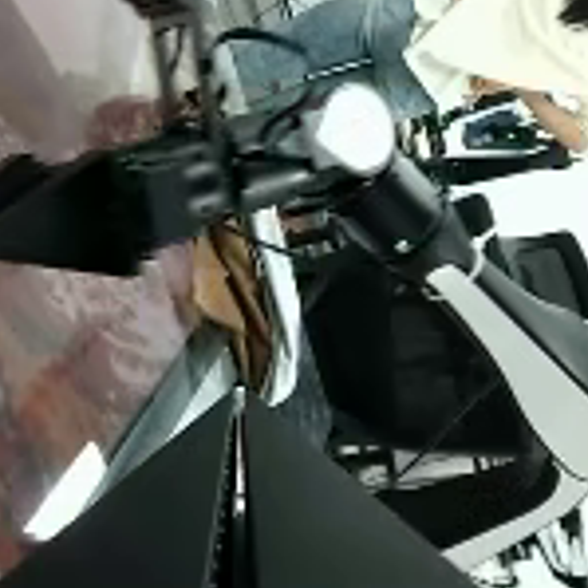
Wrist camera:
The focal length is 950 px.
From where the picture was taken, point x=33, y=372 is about 0.634 meters away.
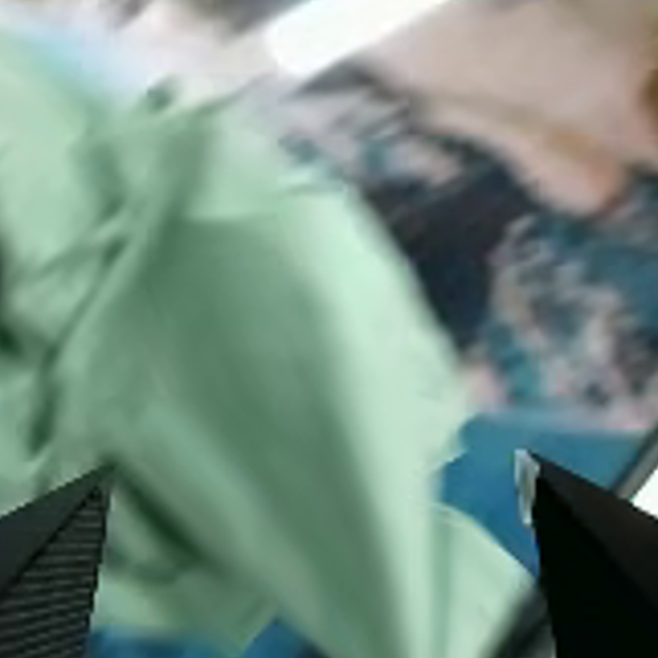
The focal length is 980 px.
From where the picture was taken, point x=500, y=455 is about 0.581 meters away.
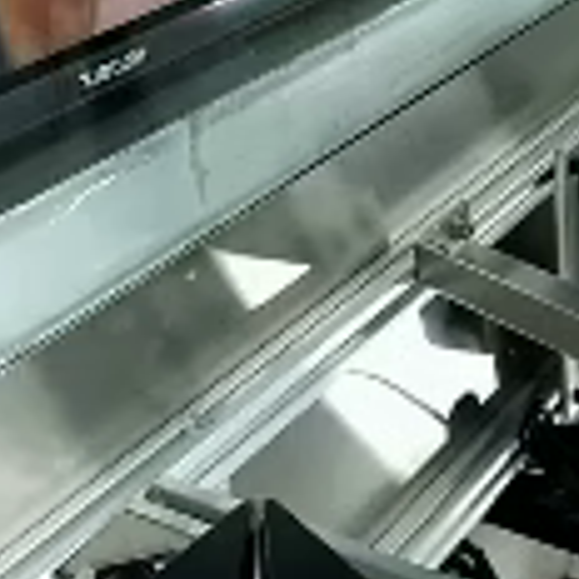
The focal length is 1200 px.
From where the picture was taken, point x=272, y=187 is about 0.425 meters away.
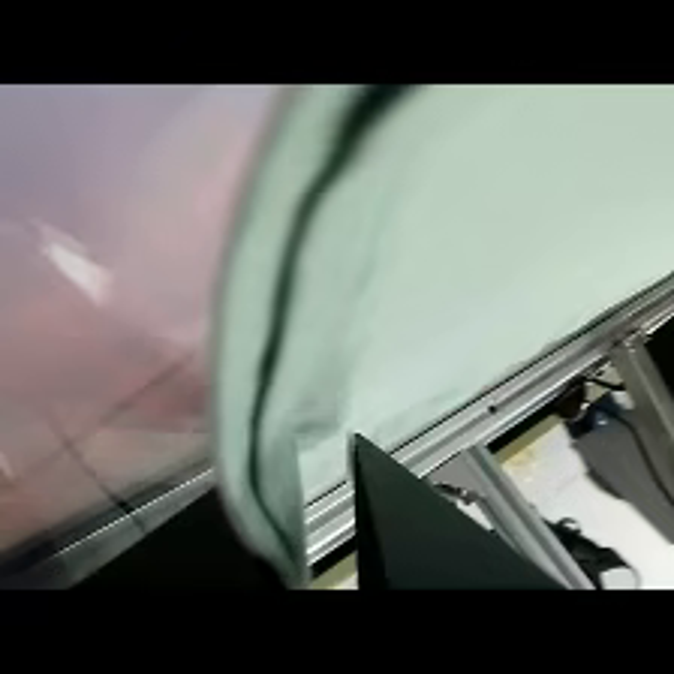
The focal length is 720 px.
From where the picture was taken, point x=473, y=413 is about 0.440 meters away.
